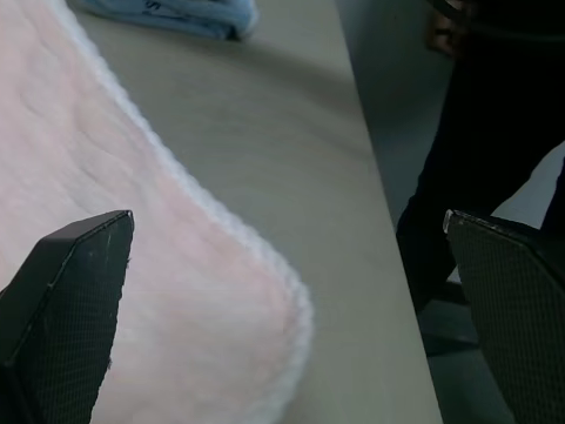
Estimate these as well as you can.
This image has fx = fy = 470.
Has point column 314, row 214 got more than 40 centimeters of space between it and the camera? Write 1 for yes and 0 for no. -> 0
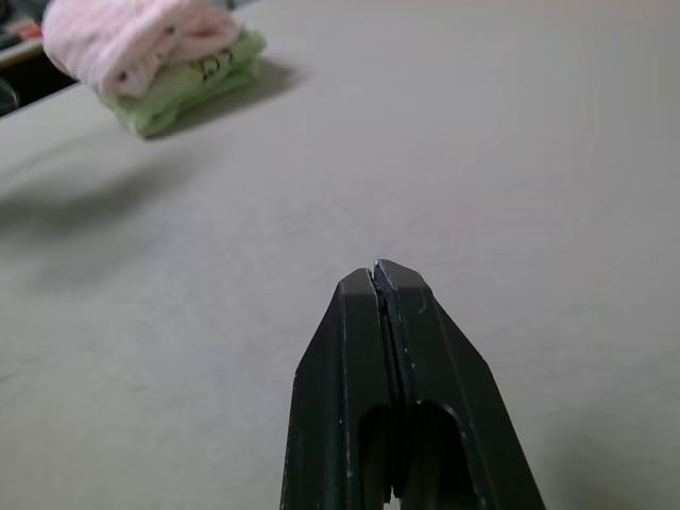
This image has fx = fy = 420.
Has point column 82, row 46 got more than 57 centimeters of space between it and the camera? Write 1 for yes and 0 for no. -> 0
